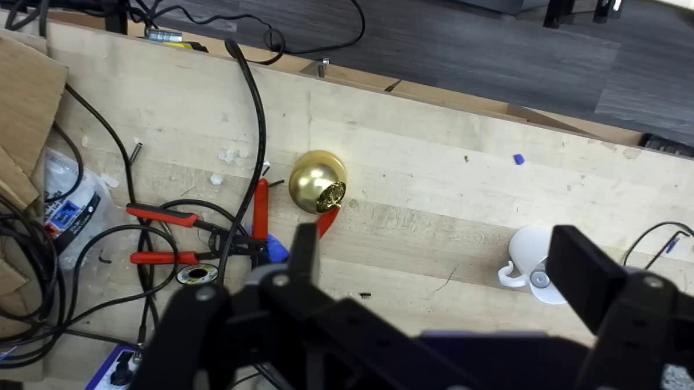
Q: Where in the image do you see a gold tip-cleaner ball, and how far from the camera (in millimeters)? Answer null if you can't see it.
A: <317, 181>, 476 millimeters
